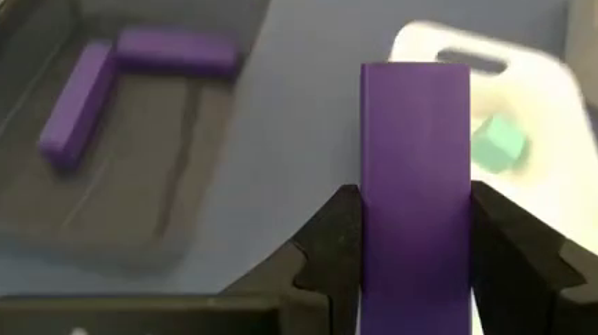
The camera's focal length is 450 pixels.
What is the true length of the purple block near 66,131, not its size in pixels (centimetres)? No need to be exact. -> Somewhere around 8 cm.
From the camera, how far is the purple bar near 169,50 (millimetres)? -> About 301 mm from the camera.
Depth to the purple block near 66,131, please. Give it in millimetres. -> The depth is 242 mm.
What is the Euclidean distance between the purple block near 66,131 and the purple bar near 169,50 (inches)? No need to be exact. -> Around 3 in, point to point.
